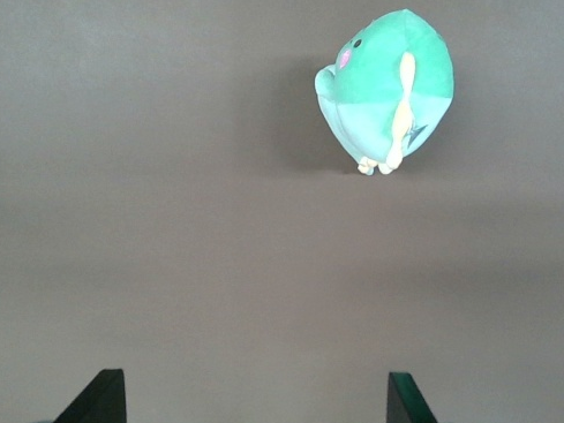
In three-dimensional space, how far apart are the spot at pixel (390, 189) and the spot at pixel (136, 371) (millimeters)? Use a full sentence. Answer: The estimated distance from the spot at pixel (136, 371) to the spot at pixel (390, 189) is 438 millimeters.
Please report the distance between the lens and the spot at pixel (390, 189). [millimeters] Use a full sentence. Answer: The z-distance from the camera to the spot at pixel (390, 189) is 560 millimeters.
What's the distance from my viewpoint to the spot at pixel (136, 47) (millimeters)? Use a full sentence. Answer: The picture puts the spot at pixel (136, 47) at a depth of 532 millimeters.
